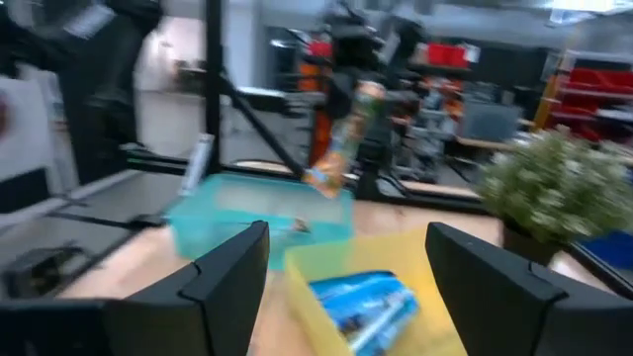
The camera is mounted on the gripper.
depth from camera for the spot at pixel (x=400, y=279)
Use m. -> 0.43 meters
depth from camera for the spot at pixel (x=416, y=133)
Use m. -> 2.20 meters
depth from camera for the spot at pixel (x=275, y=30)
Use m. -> 4.70 meters
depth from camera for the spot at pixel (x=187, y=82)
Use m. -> 4.08 meters
